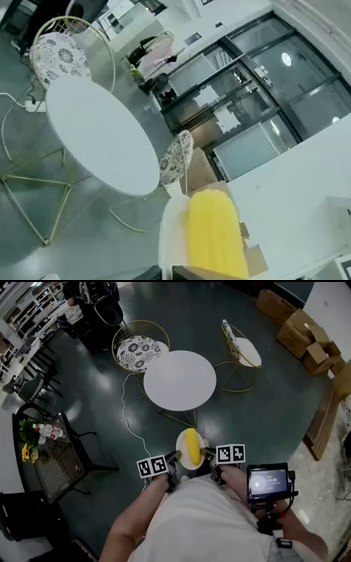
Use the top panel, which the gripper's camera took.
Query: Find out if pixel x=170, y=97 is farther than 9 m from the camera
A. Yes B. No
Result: B.
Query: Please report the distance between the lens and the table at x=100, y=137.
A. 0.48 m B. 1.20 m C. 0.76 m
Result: A.
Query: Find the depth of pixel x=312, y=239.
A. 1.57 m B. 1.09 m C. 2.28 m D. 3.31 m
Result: C.
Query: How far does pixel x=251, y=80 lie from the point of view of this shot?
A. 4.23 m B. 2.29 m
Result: A.
